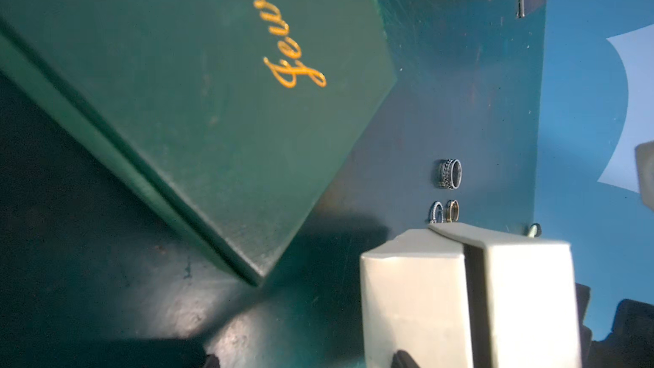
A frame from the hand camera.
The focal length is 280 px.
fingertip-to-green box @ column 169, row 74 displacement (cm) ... 2.5 left, 8.2 up, 0.9 back
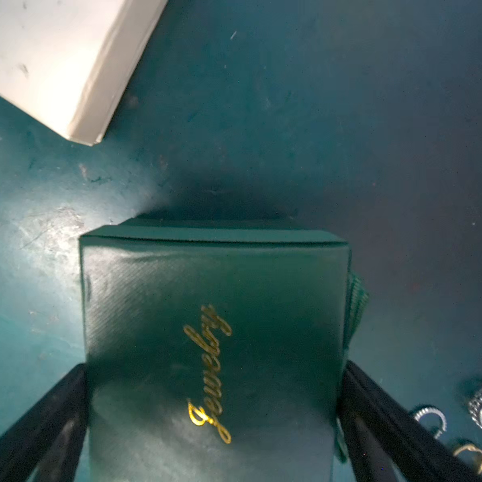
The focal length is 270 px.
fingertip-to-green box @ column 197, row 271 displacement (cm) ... 0.8 left, 4.0 up, 0.9 forward
